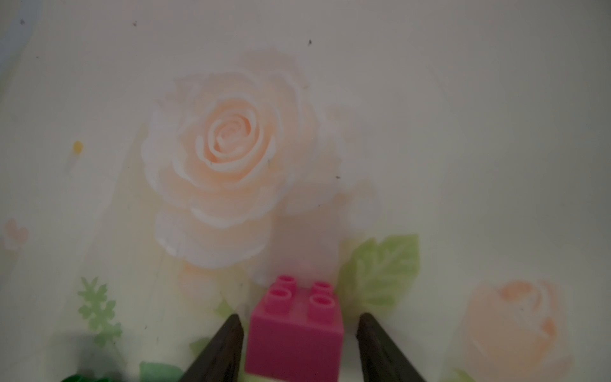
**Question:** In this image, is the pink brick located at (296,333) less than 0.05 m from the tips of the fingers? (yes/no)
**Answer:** Yes

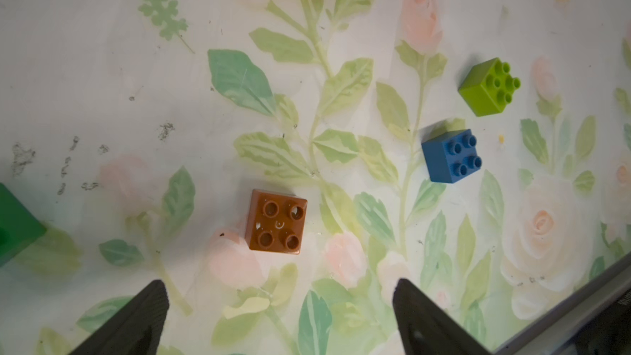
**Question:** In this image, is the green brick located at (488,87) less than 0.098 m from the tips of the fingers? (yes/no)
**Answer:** No

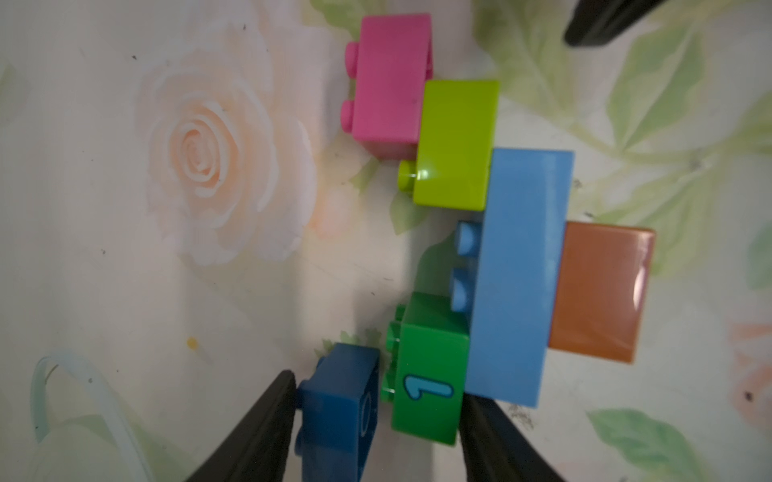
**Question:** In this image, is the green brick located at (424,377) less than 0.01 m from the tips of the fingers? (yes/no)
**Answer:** No

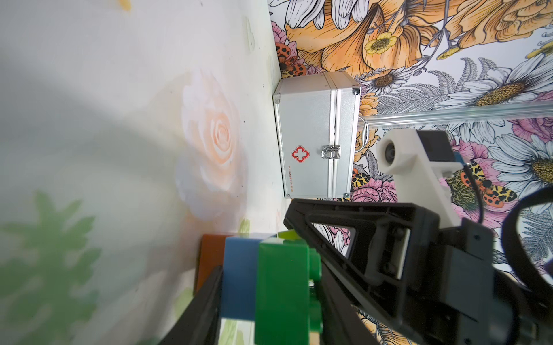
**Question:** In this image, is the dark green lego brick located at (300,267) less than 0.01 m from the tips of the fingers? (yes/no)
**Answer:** No

